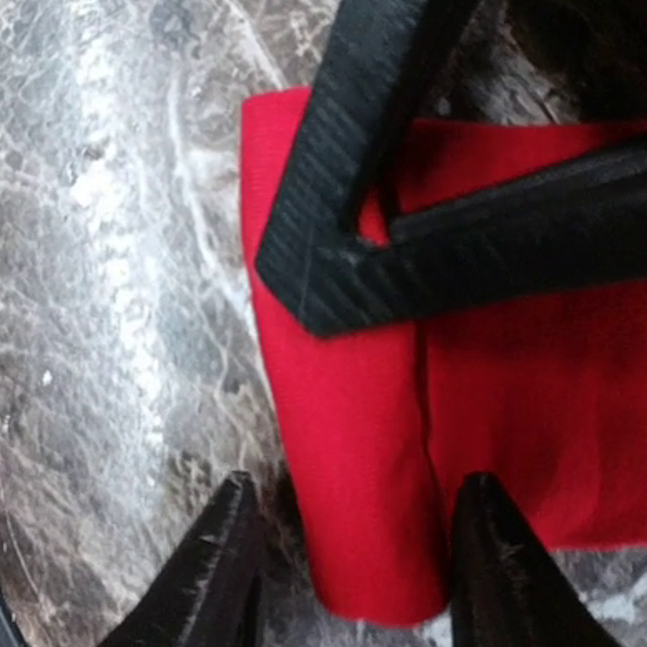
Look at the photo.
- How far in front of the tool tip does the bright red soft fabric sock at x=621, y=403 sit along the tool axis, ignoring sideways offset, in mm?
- 21 mm or so.
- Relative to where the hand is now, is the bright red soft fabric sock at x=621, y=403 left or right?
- Going by the photo, right.
